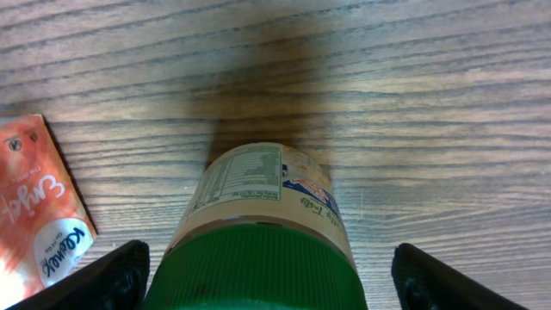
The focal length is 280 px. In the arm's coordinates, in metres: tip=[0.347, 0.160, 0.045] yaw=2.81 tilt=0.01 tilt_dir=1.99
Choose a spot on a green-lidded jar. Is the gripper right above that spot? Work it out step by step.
Green-lidded jar: pixel (263, 216)
Where the gripper would land: (272, 180)
Error right in the picture ~ -0.003 m
Error up in the picture ~ 0.021 m (as if seen from straight overhead; perspective puts the point's pixel below the landing spot)
Picture right, in the arm's axes = (cos(yaw), sin(yaw)) = (cos(2.81), sin(2.81)) = (-0.946, 0.326)
Picture up, in the arm's axes = (-sin(yaw), cos(yaw)) = (-0.326, -0.946)
Move = error right * picture right + error up * picture up = -0.003 * (-0.946, 0.326) + 0.021 * (-0.326, -0.946) = (-0.004, -0.021) m
New position = tip + move = (0.347, 0.160) + (-0.004, -0.021) = (0.343, 0.139) m
Distance to move = sqrt((-0.004)**2 + (-0.021)**2) = 0.021 m
Lined up (within 0.02 m)? 0.021 >= 0.02, so no
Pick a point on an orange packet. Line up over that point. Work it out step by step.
Orange packet: pixel (39, 202)
Where the gripper would land: (272, 180)
Error right in the picture ~ -0.106 m
Error up in the picture ~ -0.002 m
Picture right, in the arm's axes = (cos(yaw), sin(yaw)) = (cos(2.81), sin(2.81)) = (-0.946, 0.326)
Picture up, in the arm's axes = (-sin(yaw), cos(yaw)) = (-0.326, -0.946)
Move = error right * picture right + error up * picture up = -0.106 * (-0.946, 0.326) + (-0.002) * (-0.326, -0.946) = (0.101, -0.033) m
New position = tip + move = (0.347, 0.160) + (0.101, -0.033) = (0.448, 0.127) m
Distance to move = sqrt(0.101**2 + (-0.033)**2) = 0.106 m
Lined up already (within 0.02 m)? 0.106 >= 0.02, so no
